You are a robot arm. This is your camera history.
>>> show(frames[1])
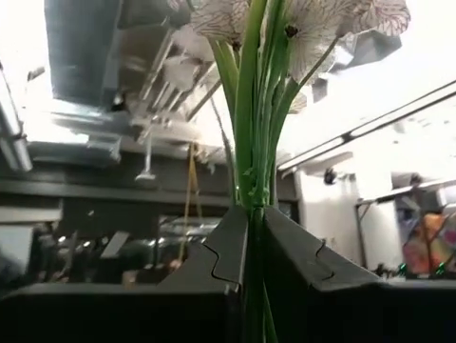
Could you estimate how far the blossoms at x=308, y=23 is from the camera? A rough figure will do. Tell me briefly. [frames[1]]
Estimated at 0.1 m.
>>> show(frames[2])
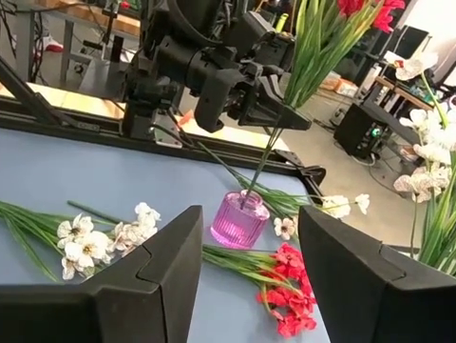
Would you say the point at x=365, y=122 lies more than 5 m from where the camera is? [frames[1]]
No
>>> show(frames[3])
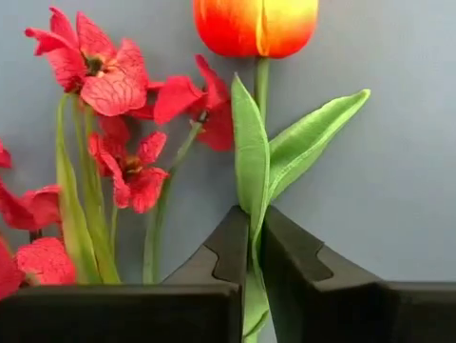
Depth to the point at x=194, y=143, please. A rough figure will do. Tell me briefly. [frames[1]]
Looks like 4.4 m.
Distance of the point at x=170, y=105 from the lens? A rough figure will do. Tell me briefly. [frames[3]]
0.1 m.
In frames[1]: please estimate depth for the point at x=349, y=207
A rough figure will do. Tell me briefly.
Depth: 4.8 m.
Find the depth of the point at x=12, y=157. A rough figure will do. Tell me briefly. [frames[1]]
I'd estimate 3.3 m.
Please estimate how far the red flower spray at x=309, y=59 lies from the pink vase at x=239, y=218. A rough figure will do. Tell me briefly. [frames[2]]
The distance is about 0.2 m.
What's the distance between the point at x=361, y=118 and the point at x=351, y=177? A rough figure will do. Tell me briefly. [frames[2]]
Roughly 0.8 m.
